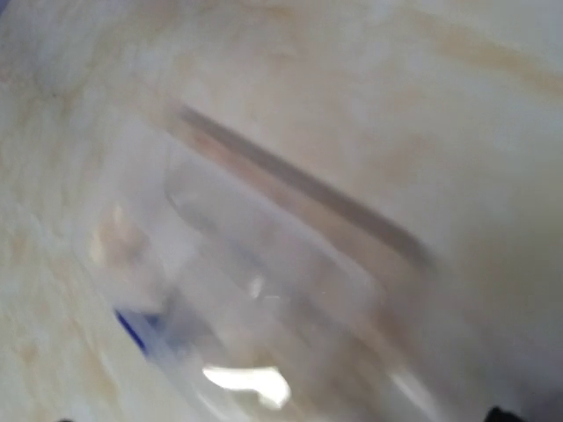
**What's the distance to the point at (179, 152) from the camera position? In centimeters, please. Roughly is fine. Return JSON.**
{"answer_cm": 19}

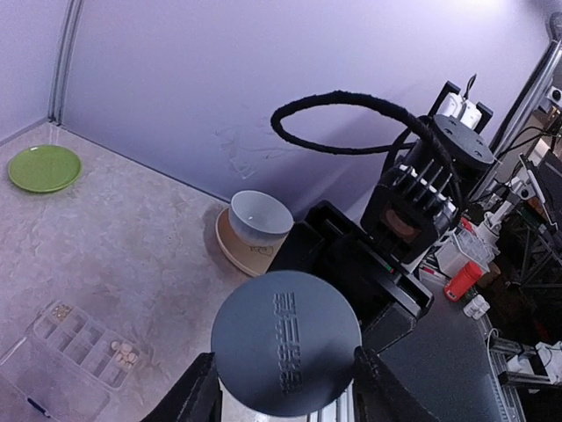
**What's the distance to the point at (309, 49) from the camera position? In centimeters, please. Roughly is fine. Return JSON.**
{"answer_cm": 55}

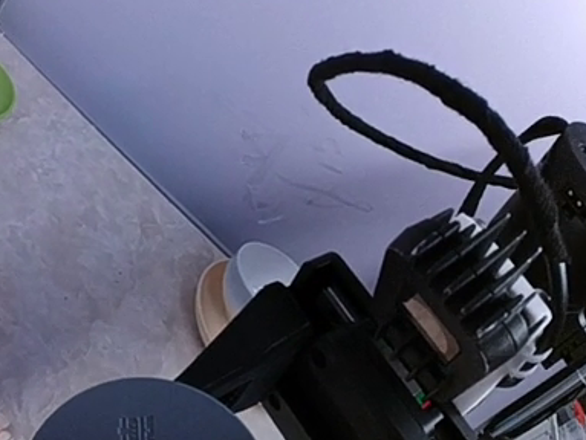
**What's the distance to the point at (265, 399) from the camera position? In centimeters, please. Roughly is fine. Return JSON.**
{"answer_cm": 20}

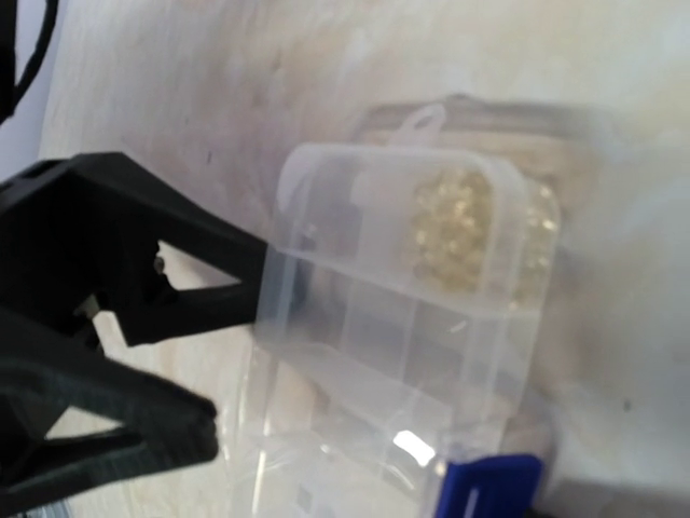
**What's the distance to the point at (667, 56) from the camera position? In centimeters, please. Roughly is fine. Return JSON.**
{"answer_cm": 8}

